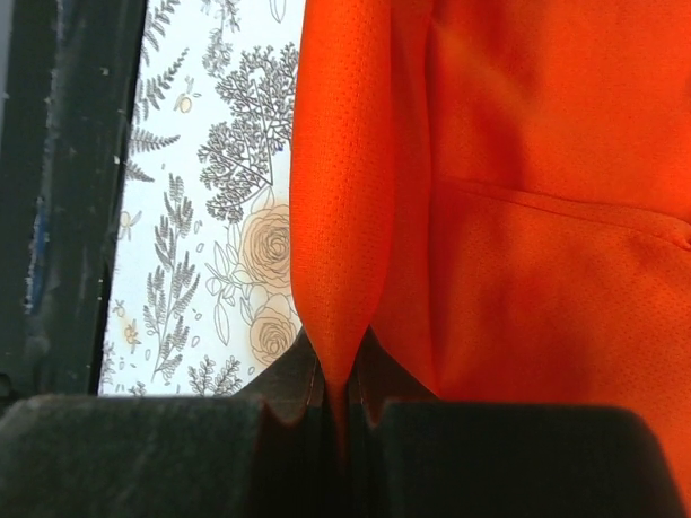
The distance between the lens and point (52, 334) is twenty-eight centimetres.
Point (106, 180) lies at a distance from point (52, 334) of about eleven centimetres.
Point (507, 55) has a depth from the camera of fifteen centimetres.
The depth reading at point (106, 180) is twenty-five centimetres.
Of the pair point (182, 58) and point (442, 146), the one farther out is point (182, 58).
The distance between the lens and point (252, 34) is twenty centimetres.
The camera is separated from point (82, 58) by twenty-six centimetres.
